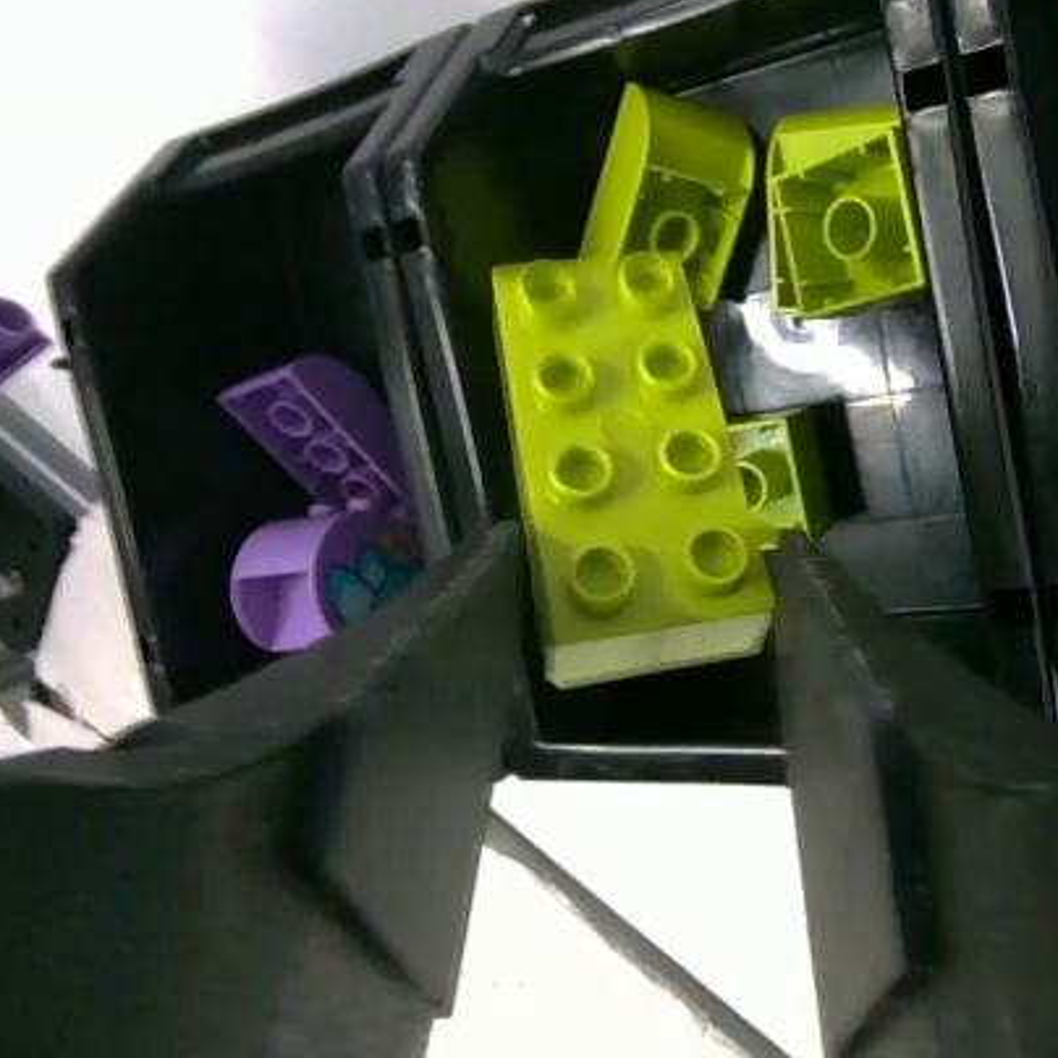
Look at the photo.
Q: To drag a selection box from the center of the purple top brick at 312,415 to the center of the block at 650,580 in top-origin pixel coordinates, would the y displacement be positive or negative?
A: positive
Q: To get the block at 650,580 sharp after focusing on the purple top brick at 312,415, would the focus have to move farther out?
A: no
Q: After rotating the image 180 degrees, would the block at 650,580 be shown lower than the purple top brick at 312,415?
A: no
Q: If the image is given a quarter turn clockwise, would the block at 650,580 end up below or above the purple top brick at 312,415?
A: below
